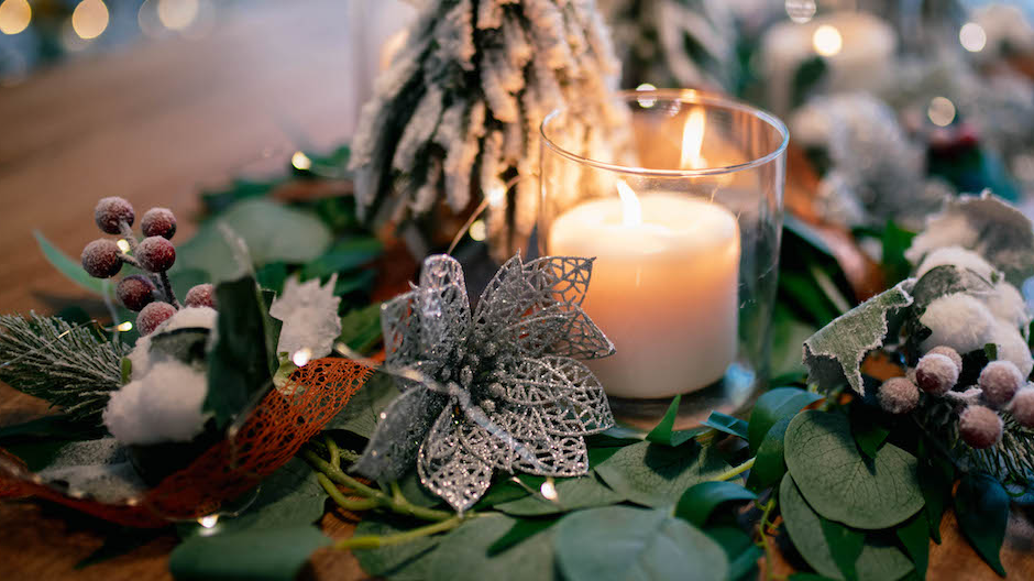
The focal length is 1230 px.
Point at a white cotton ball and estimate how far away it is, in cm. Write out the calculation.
Position in the image: (158, 406)
Edge pixels: (107, 427), (208, 384)
Apparent span = √((208 - 107)² + (427 - 384)²) = 110 px
True span ≈ 3.5 cm
Distance from the camera = focal length × true span / apparent span = 1230 × 3.5 / 110 = 39.1 cm
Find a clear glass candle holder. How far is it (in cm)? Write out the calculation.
Position in the image: (673, 247)
Edge pixels: (655, 90), (694, 423)
Apparent span = √((694 - 655)² + (423 - 90)²) = 335 px
True span ≈ 12.7 cm
Distance from the camera = focal length × true span / apparent span = 1230 × 12.7 / 335 = 46.6 cm
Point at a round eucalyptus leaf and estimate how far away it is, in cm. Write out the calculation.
Position in the image: (638, 561)
Edge pixels: (554, 546), (725, 579)
Apparent span = √((725 - 554)² + (579 - 546)²) = 174 px
True span ≈ 5.4 cm
Distance from the camera = focal length × true span / apparent span = 1230 × 5.4 / 174 = 38.2 cm
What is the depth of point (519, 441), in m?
0.431
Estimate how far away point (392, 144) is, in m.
0.526
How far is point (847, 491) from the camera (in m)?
0.424
